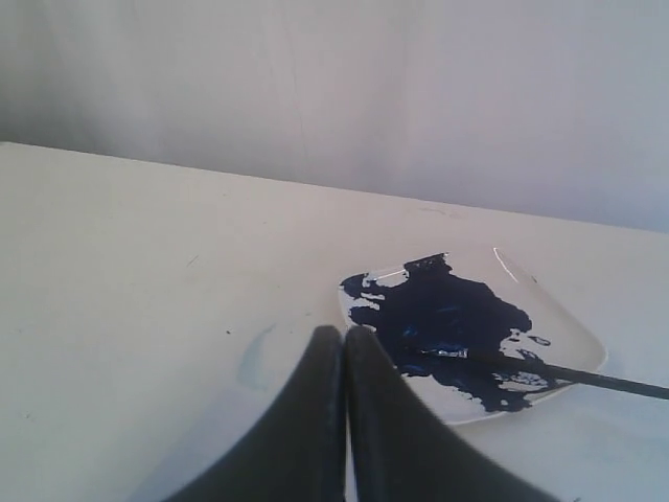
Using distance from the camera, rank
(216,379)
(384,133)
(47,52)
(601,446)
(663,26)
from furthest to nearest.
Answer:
1. (47,52)
2. (384,133)
3. (663,26)
4. (216,379)
5. (601,446)

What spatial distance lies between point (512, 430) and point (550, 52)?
48.9 cm

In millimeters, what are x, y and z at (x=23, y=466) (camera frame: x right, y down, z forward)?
(-292, 224, 488)

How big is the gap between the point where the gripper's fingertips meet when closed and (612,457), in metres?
0.434

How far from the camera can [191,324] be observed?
635 mm

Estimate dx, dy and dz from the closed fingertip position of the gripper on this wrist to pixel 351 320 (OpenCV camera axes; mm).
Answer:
(20, 72, 476)

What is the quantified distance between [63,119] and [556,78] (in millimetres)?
1062

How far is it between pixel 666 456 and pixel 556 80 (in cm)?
48.1

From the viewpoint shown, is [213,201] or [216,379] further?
[213,201]

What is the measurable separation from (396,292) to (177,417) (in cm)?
28.8

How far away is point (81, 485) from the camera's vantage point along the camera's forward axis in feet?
1.532

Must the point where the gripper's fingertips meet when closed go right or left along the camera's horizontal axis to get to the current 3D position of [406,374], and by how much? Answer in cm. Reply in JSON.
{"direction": "right", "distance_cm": 7.3}

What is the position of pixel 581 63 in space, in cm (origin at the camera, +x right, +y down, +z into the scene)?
(32.6, -21.8, 68.4)

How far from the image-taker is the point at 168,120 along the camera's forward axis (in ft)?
3.557

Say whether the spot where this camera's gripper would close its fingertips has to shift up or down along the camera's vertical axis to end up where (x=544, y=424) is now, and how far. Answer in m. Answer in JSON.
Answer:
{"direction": "down", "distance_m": 0.146}

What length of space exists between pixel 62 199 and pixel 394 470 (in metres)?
1.026

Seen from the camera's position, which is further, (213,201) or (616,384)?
(213,201)

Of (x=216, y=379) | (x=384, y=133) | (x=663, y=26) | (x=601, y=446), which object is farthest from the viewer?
(x=384, y=133)

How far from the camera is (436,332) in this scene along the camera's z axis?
22.88 inches

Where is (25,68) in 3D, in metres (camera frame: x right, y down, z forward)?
(-0.688, -0.359, 1.161)

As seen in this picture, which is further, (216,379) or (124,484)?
(216,379)

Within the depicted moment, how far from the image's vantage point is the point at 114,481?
46.7 cm

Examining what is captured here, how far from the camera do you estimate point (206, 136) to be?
1.067 metres

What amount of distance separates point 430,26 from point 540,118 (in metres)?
0.208

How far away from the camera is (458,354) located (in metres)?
0.549

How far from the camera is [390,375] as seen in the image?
9.3cm

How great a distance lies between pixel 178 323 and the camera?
2.096ft
